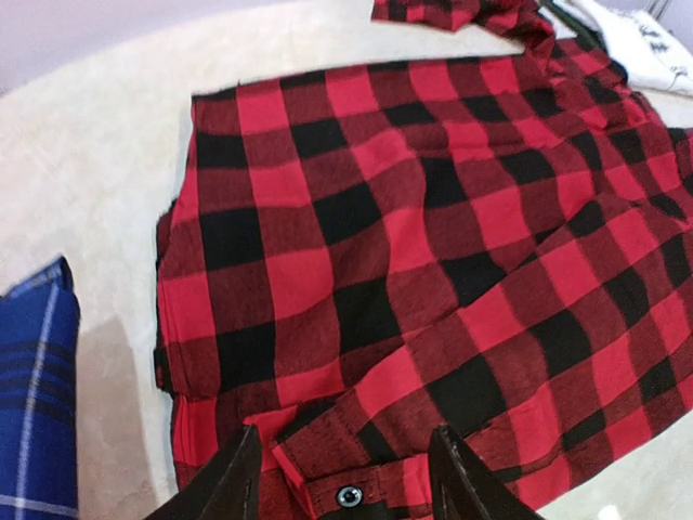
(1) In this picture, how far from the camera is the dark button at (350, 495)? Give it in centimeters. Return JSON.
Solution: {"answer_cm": 16.3}
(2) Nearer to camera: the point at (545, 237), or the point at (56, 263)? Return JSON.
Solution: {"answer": "point at (56, 263)"}
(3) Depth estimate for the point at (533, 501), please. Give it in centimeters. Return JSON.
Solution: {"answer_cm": 16.6}
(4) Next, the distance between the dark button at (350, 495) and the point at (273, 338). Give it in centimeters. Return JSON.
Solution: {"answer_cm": 9.8}
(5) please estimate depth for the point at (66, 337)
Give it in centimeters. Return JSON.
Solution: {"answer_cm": 13.1}
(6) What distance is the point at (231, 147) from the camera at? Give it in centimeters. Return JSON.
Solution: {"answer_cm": 26.6}
